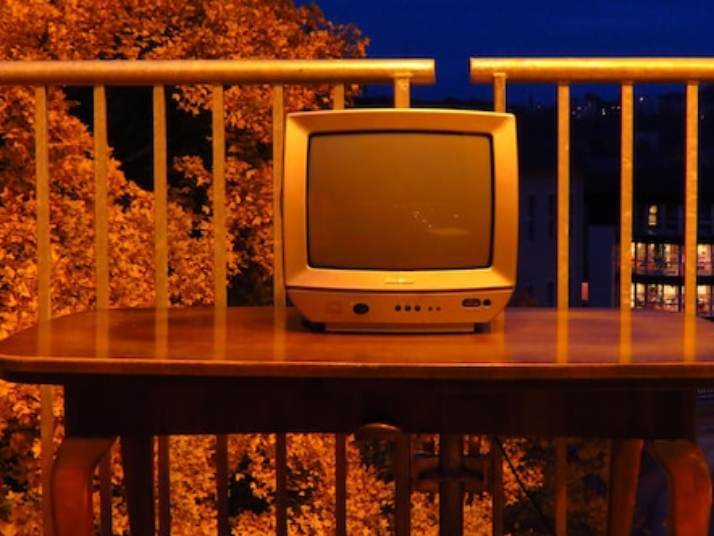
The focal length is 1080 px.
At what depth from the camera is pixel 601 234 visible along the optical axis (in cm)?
3907

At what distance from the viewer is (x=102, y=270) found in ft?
6.94

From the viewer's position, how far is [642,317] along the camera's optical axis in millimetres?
1726

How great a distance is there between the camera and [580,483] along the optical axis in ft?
53.0

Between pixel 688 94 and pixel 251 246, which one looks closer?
pixel 688 94

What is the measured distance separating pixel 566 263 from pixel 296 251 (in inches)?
28.1

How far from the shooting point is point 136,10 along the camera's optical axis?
1154 cm

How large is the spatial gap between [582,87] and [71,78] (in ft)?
3.22

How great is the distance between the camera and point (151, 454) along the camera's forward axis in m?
1.95

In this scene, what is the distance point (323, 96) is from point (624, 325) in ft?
35.5

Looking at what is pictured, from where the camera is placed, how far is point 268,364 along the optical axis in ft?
4.41

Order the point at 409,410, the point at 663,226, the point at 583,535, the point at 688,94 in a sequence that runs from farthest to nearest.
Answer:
1. the point at 663,226
2. the point at 583,535
3. the point at 688,94
4. the point at 409,410

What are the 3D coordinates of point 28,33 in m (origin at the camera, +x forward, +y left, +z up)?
(9.41, 2.86, 2.05)

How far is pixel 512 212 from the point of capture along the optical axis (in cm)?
153

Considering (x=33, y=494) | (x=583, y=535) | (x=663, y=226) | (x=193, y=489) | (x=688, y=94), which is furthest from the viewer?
(x=663, y=226)

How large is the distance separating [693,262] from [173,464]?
7974mm

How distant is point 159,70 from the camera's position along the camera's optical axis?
2.02 metres

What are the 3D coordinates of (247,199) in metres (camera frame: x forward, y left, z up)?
(10.83, 1.09, 0.69)

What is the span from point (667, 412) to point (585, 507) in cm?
1335

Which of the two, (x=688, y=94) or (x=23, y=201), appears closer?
(x=688, y=94)

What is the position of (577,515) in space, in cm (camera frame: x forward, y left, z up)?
(1752, -358, -403)

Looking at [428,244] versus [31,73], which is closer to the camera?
[428,244]

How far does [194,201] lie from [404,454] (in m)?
10.1
